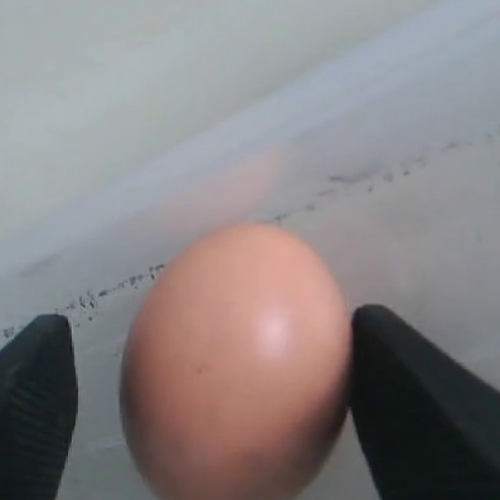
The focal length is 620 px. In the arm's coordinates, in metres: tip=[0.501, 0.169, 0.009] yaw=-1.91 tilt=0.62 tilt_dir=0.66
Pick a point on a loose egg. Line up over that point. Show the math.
Loose egg: pixel (237, 365)
Where the gripper would land: (211, 357)
Gap right in the picture ≈ 0.011 m
Gap up in the picture ≈ 0.004 m
Picture right, in the arm's axes = (cos(yaw), sin(yaw)) = (cos(-1.91), sin(-1.91)) = (-0.333, -0.943)
Picture up, in the arm's axes = (-sin(yaw), cos(yaw)) = (0.943, -0.333)
Move = gap right · picture right + gap up · picture up = 0.011 · (-0.333, -0.943) + 0.004 · (0.943, -0.333) = (0.000, -0.012) m
Goal = tip + move = (0.501, 0.169) + (0.000, -0.012) = (0.501, 0.157) m
Length of the move = √(0.000² + (-0.012)²) = 0.012 m
Lined up before the move (within 0.02 m)? 0.012 < 0.02, so yes
